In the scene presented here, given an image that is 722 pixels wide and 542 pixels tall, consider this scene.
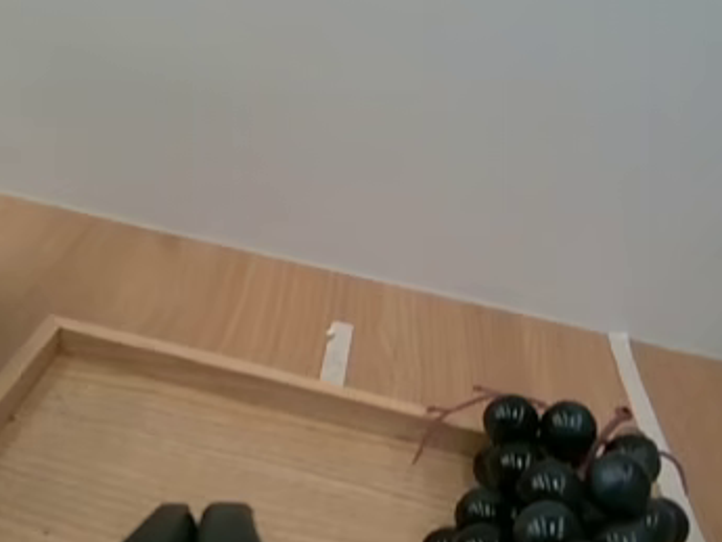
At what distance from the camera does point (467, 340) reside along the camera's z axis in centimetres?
46.0

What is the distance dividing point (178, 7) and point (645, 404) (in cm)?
32.7

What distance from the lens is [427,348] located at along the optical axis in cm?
44.5

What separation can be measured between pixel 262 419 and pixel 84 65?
23.7 centimetres

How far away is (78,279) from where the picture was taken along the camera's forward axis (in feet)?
1.40

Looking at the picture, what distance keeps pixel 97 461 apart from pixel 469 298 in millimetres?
265

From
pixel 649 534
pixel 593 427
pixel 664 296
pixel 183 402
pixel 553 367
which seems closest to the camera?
pixel 649 534

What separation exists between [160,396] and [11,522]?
0.293 feet

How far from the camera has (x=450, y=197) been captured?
1.551 ft

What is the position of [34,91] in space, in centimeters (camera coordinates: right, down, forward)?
(-18.9, -10.4, 46.2)

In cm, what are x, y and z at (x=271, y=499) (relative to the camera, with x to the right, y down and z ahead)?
(-3.5, 8.8, 30.6)

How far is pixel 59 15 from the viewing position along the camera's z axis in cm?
44.1

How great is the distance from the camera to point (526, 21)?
42.5 cm

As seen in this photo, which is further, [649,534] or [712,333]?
[712,333]

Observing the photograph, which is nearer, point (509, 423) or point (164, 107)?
point (509, 423)

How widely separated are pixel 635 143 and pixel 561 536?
263 mm

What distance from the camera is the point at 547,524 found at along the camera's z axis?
25.3 cm

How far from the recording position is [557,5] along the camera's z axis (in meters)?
0.42

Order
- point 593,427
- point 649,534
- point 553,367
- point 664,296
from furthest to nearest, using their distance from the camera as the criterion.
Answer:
point 664,296
point 553,367
point 593,427
point 649,534

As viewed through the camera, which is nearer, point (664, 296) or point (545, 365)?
point (545, 365)

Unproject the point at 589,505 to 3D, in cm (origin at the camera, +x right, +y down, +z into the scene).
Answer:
(7.6, 7.9, 27.6)

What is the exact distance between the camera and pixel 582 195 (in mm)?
466

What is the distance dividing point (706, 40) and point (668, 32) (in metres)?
0.02
